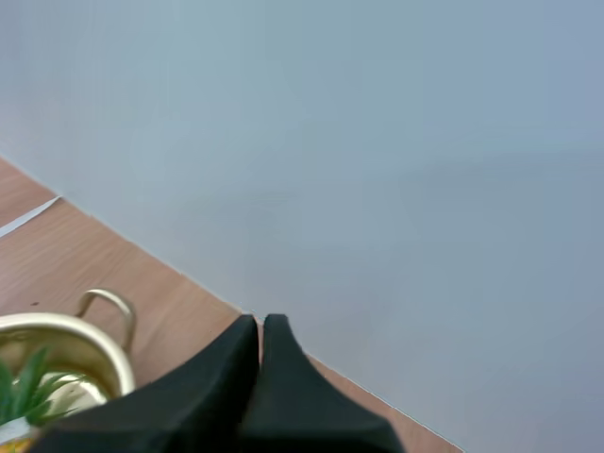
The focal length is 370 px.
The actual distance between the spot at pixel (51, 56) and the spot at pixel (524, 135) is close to 14.7 in.
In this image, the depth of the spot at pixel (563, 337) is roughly 9.4 in.
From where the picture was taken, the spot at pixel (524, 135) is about 7.2 in away.
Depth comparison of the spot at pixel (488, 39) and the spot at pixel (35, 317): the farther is the spot at pixel (35, 317).
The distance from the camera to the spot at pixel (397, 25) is 7.1 in.
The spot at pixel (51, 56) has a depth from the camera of 12.5 in.
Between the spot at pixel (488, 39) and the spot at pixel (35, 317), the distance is 14.1 in.
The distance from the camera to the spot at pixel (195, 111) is 10.9 in.
